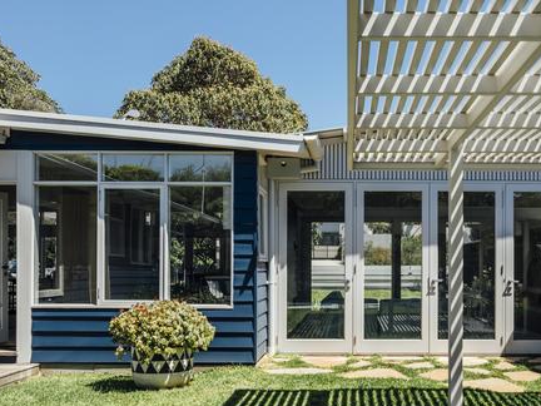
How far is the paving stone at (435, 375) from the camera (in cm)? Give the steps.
Opposite edges: (419, 375), (448, 375)
Actual span: about 33.1 cm
Span in the image = 448 - 419 = 29 px
Focal length: about 640 px
Depth = focal length * actual span / span in the image = 640 * 33.1 / 29 = 730.5 cm
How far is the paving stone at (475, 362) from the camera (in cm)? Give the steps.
Opposite edges: (463, 361), (488, 361)
Actual span: about 33.6 cm
Span in the image = 488 - 463 = 25 px
Depth = focal length * actual span / span in the image = 640 * 33.6 / 25 = 860.2 cm
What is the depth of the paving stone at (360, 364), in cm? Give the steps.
Opposite edges: (348, 366), (371, 362)
Actual span: about 30.4 cm
Span in the image = sqrt((371 - 348)^2 + (366 - 362)^2) = 23 px
Depth = focal length * actual span / span in the image = 640 * 30.4 / 23 = 845.9 cm
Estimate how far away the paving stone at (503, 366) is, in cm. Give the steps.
Opposite edges: (491, 366), (516, 366)
Actual span: about 30.7 cm
Span in the image = 516 - 491 = 25 px
Depth = focal length * actual span / span in the image = 640 * 30.7 / 25 = 785.9 cm
